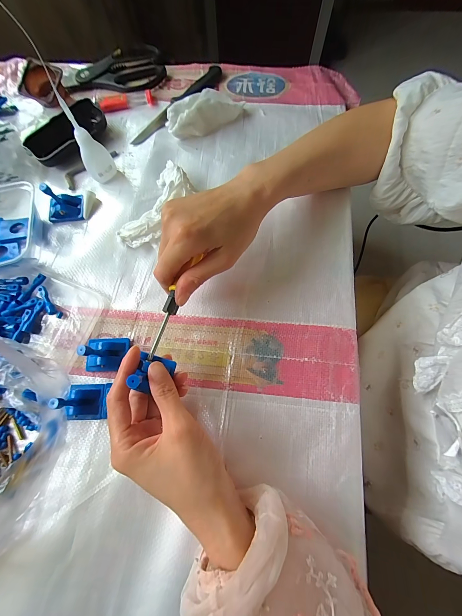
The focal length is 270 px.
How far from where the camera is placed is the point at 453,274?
0.347 m

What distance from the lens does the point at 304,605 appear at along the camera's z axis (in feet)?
0.538

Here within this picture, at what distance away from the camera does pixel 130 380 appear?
20.1 centimetres

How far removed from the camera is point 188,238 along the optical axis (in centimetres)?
21.6

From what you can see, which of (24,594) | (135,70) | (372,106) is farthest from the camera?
(135,70)

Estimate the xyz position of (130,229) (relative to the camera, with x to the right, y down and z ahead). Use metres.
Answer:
(-0.120, -0.093, 0.318)

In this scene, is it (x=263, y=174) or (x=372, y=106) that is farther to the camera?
(x=372, y=106)

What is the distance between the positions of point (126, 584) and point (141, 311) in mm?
241

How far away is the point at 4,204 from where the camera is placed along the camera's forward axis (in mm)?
352

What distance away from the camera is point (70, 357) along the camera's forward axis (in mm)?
289

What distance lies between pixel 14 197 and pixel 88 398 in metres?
0.292

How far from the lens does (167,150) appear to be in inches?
14.53

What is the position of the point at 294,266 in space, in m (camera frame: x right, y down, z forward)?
(0.073, -0.048, 0.315)

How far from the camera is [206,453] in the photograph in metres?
0.200

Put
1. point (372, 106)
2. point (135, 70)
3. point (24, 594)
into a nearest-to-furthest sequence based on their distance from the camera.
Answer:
point (24, 594)
point (372, 106)
point (135, 70)

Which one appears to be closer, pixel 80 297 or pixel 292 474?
pixel 292 474

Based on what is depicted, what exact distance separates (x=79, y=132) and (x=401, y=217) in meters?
0.408

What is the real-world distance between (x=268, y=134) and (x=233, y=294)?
24.1 cm

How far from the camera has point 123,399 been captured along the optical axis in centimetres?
21.5

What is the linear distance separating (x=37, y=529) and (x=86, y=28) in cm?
156.1

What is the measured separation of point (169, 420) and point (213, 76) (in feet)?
1.600

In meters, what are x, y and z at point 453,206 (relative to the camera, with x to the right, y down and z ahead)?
(0.209, -0.095, 0.262)
